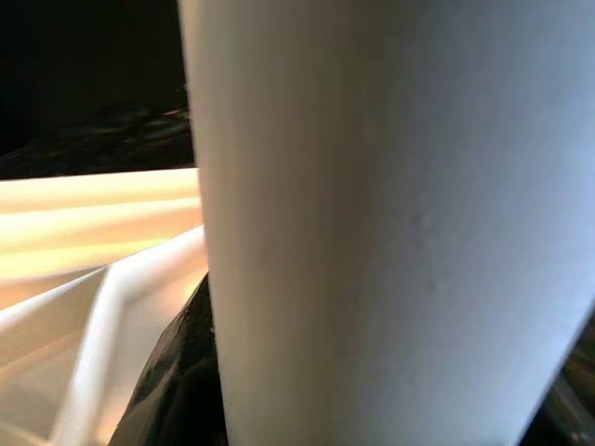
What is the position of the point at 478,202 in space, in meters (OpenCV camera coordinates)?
(0.021, -0.002, 0.045)

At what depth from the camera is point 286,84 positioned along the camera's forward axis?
0.04 metres

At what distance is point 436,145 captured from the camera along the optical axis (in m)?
0.04

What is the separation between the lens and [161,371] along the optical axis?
0.06 m

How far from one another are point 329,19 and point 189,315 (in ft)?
0.17

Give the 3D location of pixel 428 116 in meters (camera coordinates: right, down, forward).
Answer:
(0.014, -0.011, 0.041)

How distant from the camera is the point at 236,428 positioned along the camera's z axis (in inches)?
2.49

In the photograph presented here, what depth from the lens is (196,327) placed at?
0.07 metres

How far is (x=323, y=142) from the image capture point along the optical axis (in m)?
0.04

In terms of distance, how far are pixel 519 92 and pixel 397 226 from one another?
0.02 meters

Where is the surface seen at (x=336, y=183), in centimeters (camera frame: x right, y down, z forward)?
(0.4, -0.4, 4.5)

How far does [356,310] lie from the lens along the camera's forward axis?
0.162ft

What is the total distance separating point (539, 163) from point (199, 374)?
0.188 ft

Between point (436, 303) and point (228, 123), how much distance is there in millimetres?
36

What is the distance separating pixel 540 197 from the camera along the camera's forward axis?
1.78 inches

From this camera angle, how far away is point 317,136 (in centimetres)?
4.4
